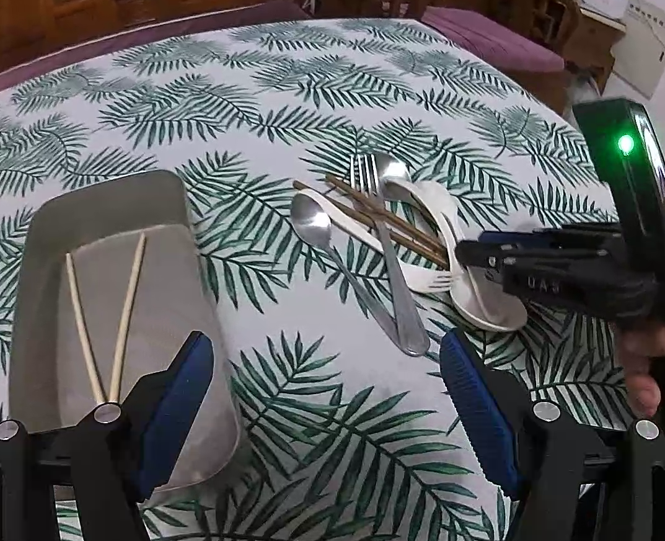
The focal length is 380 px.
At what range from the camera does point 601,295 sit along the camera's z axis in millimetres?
147

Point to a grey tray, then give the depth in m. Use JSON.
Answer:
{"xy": [38, 311], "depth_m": 0.193}

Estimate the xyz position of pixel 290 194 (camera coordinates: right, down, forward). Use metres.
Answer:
(-0.035, -0.064, 0.318)

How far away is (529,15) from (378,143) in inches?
51.28

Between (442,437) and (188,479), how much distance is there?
0.145m

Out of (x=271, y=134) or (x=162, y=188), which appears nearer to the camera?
(x=162, y=188)

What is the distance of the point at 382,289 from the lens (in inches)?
10.45

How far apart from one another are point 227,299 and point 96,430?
7.19 inches

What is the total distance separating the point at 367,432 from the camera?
8.00 inches

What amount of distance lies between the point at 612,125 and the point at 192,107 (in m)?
0.410

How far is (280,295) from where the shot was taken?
25.5 cm

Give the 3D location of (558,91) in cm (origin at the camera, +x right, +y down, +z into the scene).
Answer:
(79.8, -60.6, 105.7)

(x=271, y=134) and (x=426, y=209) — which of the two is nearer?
(x=426, y=209)

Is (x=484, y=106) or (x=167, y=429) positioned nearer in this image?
(x=167, y=429)

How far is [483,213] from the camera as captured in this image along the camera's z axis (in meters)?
0.321

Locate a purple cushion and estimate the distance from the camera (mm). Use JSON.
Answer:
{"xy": [489, 41], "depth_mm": 927}

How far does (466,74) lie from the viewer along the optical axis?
0.522m

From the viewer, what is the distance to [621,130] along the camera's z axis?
0.410ft

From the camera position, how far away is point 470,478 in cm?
18.7
